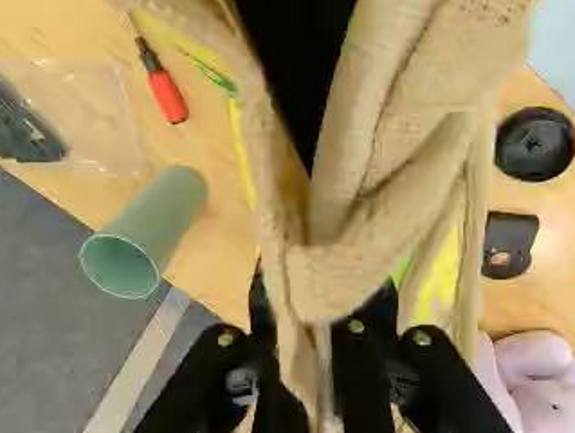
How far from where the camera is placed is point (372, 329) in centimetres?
13.6

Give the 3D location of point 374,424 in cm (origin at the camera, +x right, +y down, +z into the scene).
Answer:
(2.1, 4.8, 10.7)

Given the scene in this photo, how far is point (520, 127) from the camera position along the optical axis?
0.461 meters

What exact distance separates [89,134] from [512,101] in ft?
1.822

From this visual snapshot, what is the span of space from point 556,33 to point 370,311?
117.9 centimetres

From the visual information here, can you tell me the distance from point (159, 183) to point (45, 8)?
253 millimetres

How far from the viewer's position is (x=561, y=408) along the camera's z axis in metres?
0.539

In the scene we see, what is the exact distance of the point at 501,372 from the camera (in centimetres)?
61.8

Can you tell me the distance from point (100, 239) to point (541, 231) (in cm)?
54.6

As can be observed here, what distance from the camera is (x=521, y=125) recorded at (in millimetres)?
459

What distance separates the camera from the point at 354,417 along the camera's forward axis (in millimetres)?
109

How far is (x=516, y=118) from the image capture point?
46.2cm

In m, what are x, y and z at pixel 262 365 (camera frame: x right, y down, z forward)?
(-0.007, 0.040, 0.127)

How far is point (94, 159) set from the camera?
0.637 meters

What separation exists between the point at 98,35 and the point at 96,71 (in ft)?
0.158

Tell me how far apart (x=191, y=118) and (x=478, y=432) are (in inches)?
20.66

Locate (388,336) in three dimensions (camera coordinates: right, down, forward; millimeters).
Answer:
(31, 36, 136)

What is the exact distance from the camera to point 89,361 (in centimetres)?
65.0
